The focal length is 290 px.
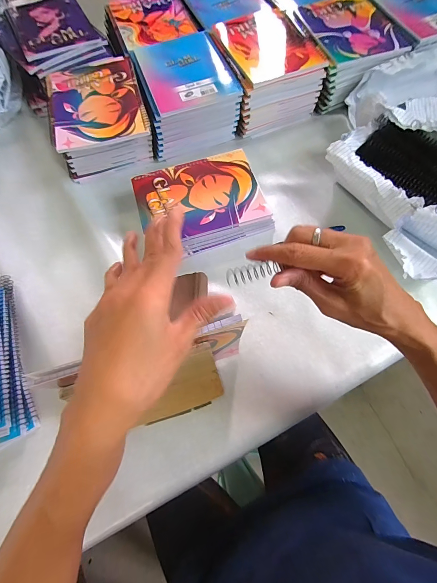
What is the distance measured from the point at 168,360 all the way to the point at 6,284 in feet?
1.24

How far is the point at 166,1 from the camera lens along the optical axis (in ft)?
2.14

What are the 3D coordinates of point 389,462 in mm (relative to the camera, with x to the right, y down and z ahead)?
(644, 644, 1106)

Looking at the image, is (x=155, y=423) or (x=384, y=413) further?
(x=384, y=413)

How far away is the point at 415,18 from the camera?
582 millimetres

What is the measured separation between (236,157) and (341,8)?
409mm

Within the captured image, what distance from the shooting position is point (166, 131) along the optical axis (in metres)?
0.52

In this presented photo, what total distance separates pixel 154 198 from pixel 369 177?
0.33 meters

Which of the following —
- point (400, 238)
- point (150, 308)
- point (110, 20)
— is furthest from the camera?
point (110, 20)

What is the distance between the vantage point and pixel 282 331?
0.42 meters

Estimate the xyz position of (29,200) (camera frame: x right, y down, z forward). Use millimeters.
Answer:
(-349, -167, 543)

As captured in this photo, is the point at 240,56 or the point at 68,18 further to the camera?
the point at 68,18

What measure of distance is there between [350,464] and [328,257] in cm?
44.0

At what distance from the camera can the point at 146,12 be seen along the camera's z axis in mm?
639

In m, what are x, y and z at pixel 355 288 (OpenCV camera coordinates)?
(0.102, -0.002, 0.220)

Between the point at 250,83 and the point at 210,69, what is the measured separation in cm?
8.7

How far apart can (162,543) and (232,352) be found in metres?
0.39

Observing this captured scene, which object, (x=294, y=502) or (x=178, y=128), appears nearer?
(x=294, y=502)

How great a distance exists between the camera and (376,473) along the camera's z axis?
43.94 inches

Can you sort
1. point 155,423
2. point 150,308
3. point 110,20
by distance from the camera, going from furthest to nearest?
point 110,20
point 155,423
point 150,308

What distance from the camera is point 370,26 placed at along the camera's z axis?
0.57m

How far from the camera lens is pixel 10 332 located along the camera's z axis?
1.364 ft

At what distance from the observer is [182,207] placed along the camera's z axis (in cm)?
46.7
